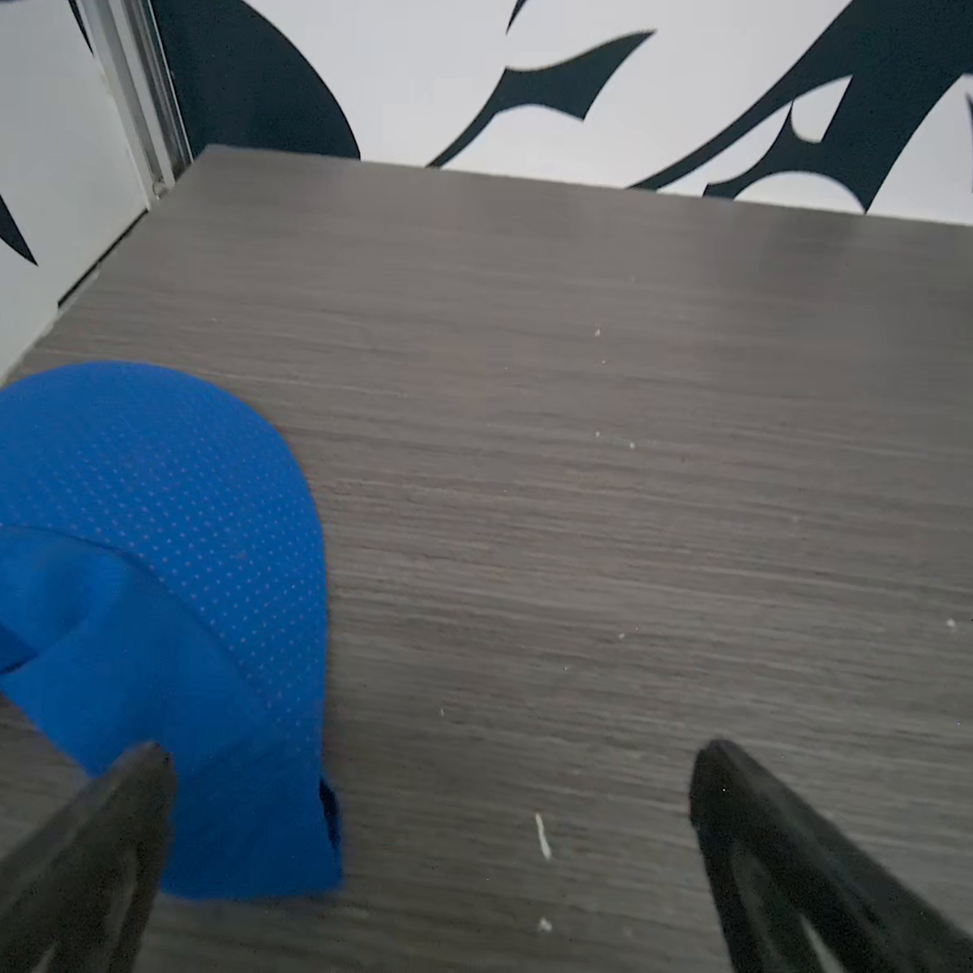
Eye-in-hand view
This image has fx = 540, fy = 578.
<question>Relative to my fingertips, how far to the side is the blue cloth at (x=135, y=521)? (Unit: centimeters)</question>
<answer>Left by 8.4 centimeters</answer>
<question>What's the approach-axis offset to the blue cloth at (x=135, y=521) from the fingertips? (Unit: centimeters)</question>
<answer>~7.5 centimeters</answer>
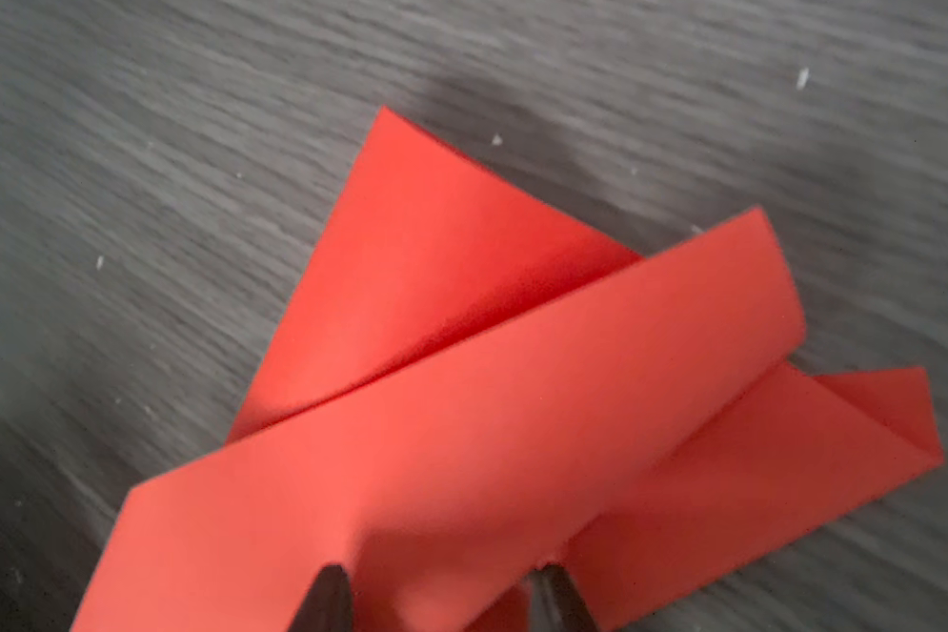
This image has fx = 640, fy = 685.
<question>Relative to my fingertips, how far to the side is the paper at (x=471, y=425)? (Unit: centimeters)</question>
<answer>Right by 0.3 centimeters</answer>
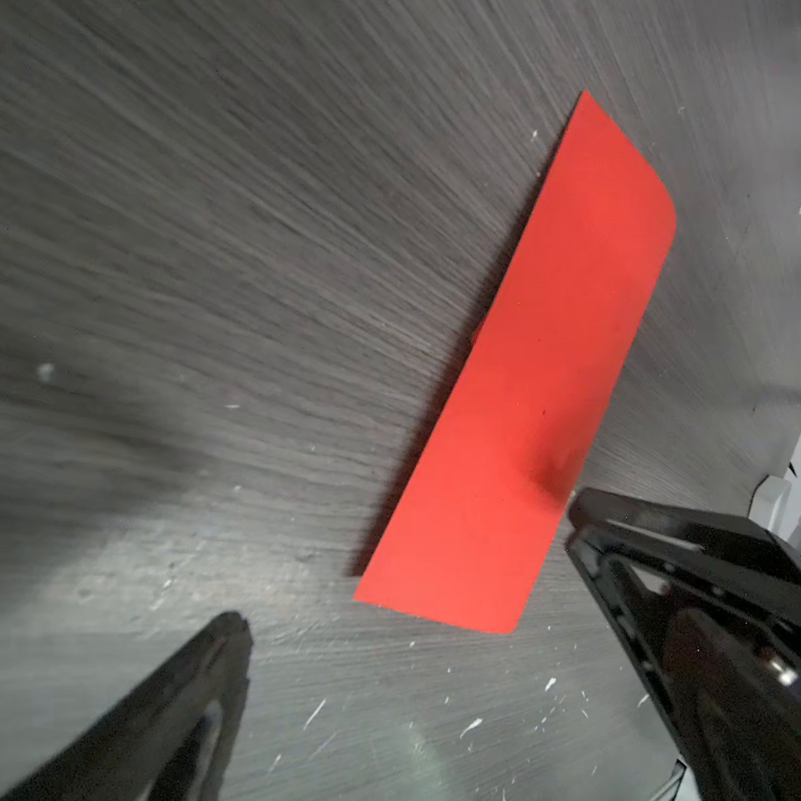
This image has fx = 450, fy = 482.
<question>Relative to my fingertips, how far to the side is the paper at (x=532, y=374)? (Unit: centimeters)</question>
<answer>Right by 3.8 centimeters</answer>
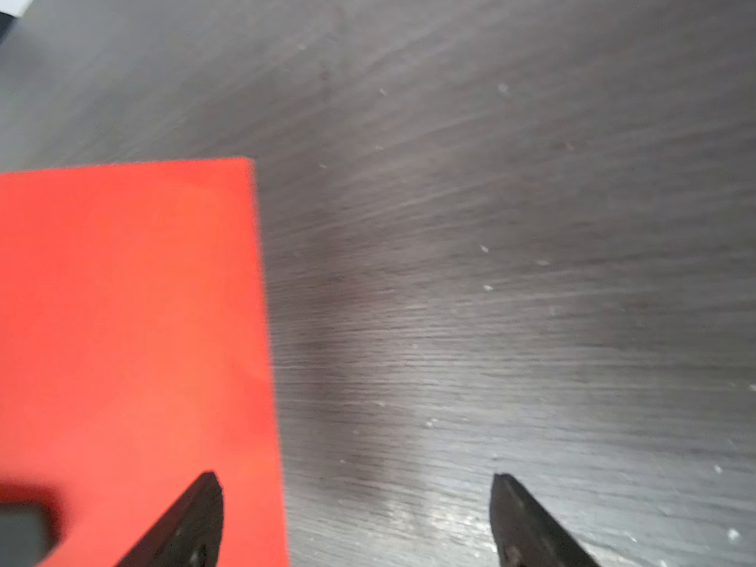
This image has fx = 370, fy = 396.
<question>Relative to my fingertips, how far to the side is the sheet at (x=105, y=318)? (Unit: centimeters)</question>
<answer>Left by 8.9 centimeters</answer>
